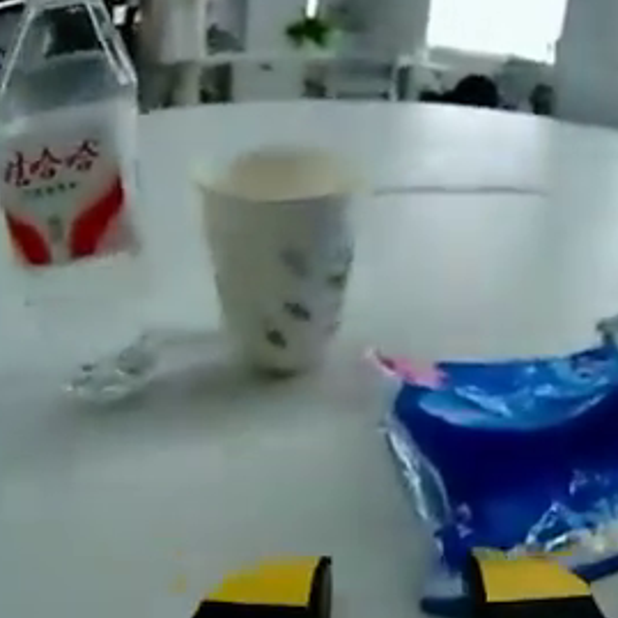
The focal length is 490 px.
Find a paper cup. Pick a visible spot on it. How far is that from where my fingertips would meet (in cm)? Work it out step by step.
Where the fingertips would meet: at (372, 539), depth ≈ 12.4 cm
Paper cup: at (279, 233), depth ≈ 15.8 cm
Forward = object depth - fingertip depth = 15.8 - 12.4 = 3.4 cm
Right of the fingertips ≈ -3.2 cm
Down from the fingertips ≈ -9.0 cm
Straight-line distance = √(forward² + right² + down²) = √(3.4² + (-3.2)² + (-9.0)²) = 10.1 cm
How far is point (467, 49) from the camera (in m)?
3.367
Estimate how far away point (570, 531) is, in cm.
14.5
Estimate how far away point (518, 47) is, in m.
2.918
